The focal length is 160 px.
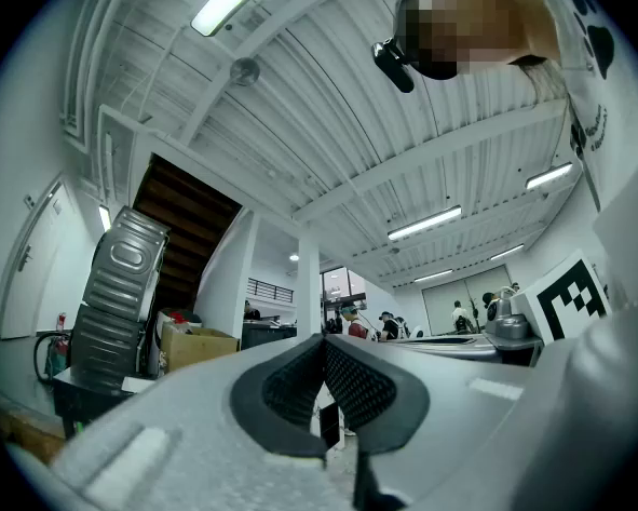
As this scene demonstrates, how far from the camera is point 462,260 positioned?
361.2 cm

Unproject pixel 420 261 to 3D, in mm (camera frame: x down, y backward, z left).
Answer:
(178, -4054, -2790)

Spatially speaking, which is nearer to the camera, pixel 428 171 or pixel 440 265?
pixel 428 171

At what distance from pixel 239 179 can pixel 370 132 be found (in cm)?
147.5

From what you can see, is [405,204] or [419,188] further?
[405,204]

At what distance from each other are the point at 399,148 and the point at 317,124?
906 mm

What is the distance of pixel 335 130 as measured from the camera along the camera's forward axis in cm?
134.2

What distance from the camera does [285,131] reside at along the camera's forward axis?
1333 millimetres

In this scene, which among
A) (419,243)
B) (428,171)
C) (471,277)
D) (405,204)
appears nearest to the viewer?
(428,171)

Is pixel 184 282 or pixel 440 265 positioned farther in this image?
pixel 440 265

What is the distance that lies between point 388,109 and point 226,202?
209.4cm

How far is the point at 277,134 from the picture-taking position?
1.353 metres

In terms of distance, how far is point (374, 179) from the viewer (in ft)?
5.424

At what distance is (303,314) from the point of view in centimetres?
196.2

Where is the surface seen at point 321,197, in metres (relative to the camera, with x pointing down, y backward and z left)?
(-0.775, -2.089, -0.028)

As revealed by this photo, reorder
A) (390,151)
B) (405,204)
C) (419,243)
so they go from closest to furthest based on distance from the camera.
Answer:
(390,151)
(405,204)
(419,243)

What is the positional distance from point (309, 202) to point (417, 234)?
2.225 metres

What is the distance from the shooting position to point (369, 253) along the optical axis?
11.435 feet

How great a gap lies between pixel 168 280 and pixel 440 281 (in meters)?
6.548

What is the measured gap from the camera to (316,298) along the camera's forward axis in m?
2.104

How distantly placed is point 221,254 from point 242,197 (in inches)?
41.28

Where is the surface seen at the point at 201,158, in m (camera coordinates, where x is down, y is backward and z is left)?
(-0.950, -1.249, 1.149)

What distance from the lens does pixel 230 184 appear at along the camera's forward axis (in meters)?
1.565
